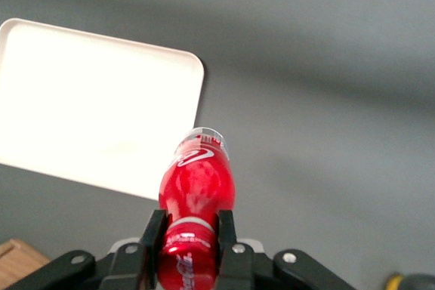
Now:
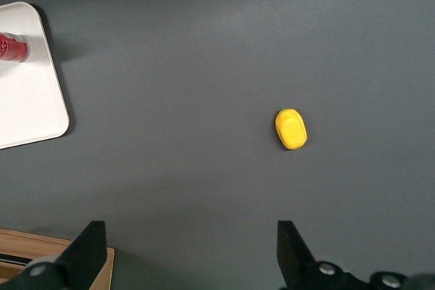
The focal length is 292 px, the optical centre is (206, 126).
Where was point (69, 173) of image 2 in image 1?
hidden
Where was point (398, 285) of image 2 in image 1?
on the gripper
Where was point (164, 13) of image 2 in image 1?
[332, 126]
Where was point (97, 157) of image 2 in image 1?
hidden
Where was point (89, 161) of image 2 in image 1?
hidden
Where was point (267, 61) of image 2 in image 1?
[413, 218]
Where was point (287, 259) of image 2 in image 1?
on the gripper
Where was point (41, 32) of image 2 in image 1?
[199, 88]
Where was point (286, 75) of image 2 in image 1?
[426, 239]
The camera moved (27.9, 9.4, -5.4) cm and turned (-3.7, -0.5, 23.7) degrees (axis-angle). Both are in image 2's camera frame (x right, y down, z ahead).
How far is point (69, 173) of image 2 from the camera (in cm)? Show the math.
Same point in image 1: hidden, so can't triangulate
Depth ≈ 60.6 cm
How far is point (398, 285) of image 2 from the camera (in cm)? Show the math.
Same point in image 1: it moves with the camera, so can't triangulate
Depth ≈ 8.6 cm
